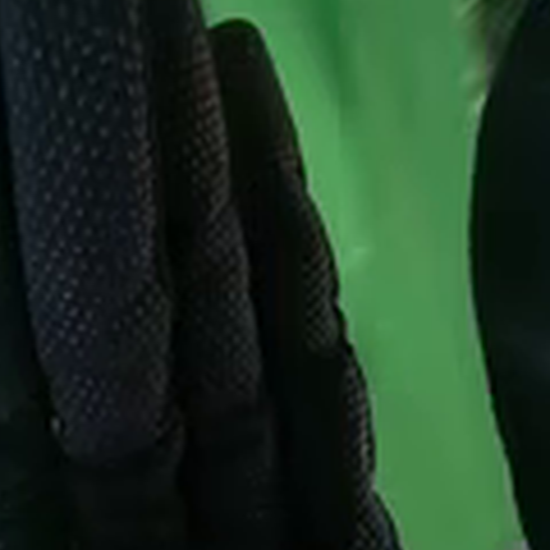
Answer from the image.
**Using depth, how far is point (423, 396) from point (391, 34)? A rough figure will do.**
approx. 0.5 m

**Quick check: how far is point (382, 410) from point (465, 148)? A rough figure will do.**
approx. 0.4 m

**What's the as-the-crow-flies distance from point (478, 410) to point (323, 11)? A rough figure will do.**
approx. 0.7 m

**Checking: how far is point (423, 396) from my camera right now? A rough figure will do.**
approx. 1.4 m

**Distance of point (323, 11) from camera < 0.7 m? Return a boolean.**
false

